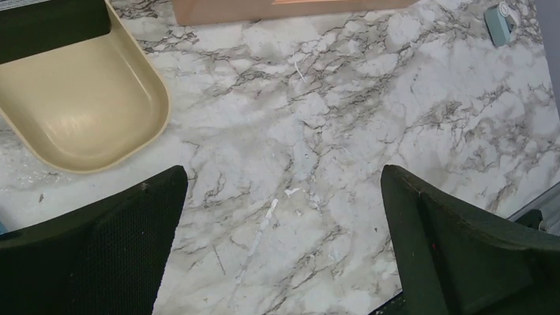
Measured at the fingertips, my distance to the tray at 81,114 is 0.216m.
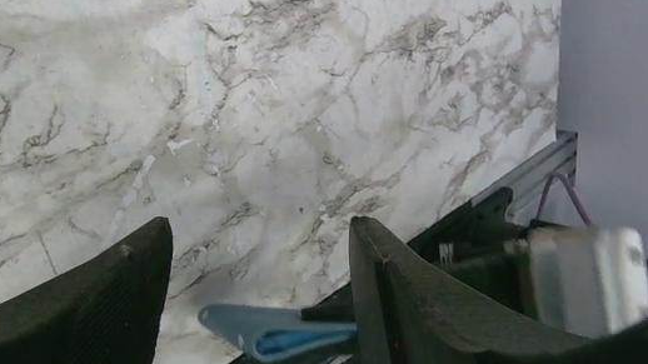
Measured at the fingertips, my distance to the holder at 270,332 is 0.136m.
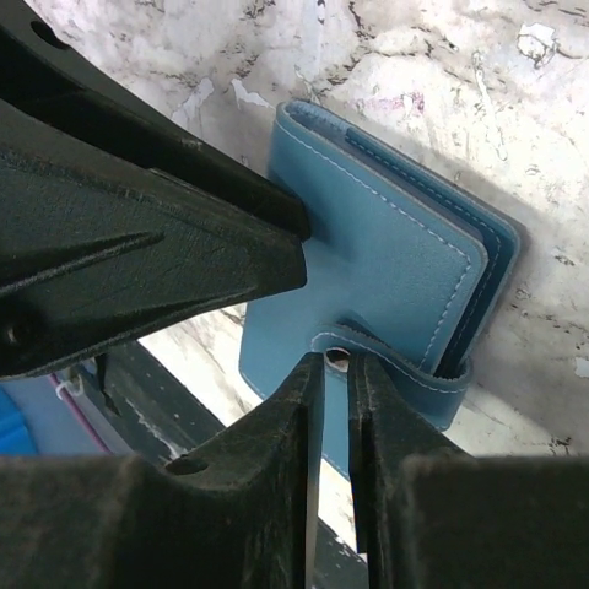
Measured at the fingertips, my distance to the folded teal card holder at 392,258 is 0.035m.
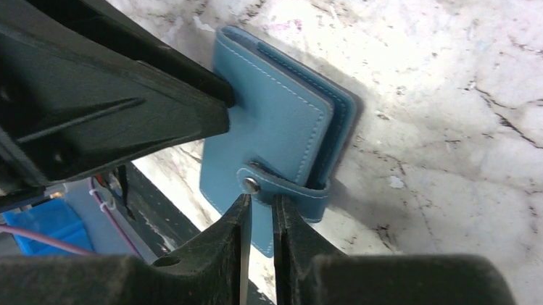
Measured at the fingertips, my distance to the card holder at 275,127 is 0.036m.
